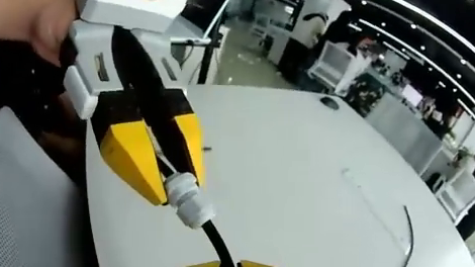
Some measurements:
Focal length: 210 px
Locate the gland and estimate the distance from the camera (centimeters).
(191,200), 11.1 cm
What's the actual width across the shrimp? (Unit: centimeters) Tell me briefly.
The camera can't see the shrimp from here.
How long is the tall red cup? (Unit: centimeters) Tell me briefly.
There isn't a tall red cup in this view.
